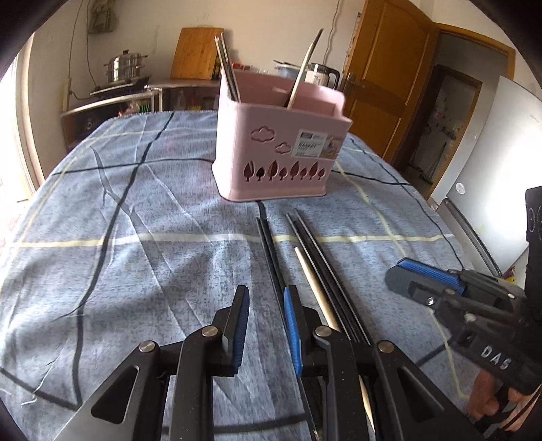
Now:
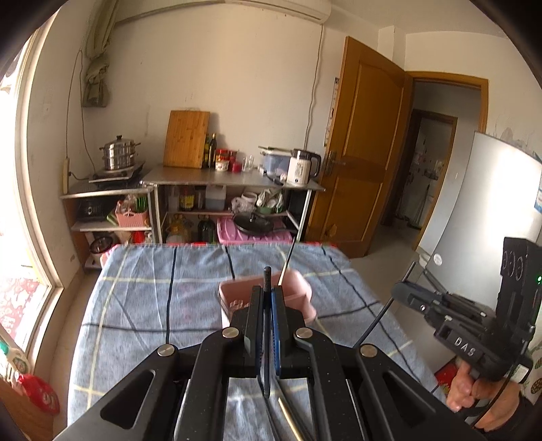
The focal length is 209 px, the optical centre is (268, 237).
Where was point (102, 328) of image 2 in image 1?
[64, 174]
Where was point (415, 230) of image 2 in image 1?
[427, 184]
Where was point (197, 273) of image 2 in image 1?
[195, 125]
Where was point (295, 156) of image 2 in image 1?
[312, 69]
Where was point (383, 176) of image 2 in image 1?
[403, 111]
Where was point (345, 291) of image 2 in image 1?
[372, 165]
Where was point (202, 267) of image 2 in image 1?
[201, 121]
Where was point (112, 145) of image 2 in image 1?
[117, 58]
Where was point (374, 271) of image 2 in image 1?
hidden
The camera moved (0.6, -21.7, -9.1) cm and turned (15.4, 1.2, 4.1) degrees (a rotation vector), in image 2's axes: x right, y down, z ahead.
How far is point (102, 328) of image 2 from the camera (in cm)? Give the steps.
Match in image 1: (64, 174)
Lens distortion: too large to triangulate
Estimated depth ≈ 30.6 cm
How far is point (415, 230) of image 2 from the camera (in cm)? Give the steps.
Match in image 1: (427, 184)
Lens distortion: too large to triangulate
Estimated depth ≈ 320.9 cm
